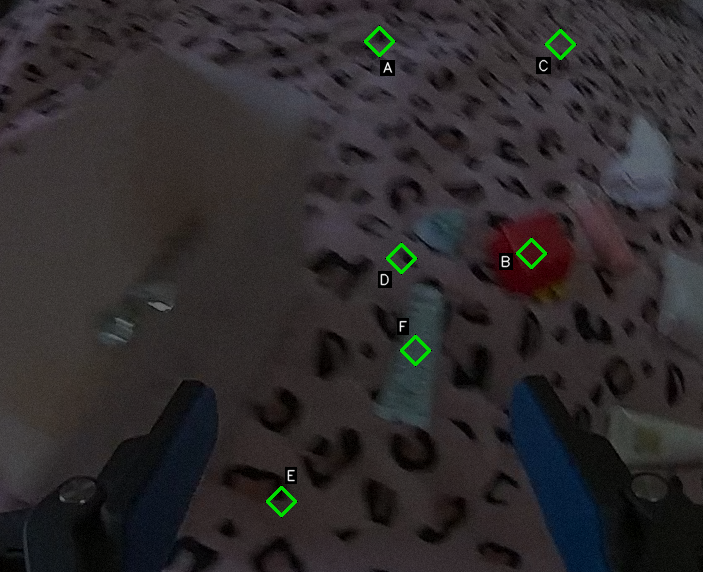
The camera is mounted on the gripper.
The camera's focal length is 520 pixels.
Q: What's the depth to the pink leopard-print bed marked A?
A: ~61.1cm.
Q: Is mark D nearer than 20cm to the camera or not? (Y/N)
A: N.
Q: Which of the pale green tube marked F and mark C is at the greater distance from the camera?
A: Mark C.
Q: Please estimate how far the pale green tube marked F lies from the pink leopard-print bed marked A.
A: ~43.0cm.
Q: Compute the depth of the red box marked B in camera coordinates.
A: ~39.0cm.
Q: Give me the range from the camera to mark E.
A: ~32.1cm.
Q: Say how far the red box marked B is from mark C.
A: ~46.9cm.
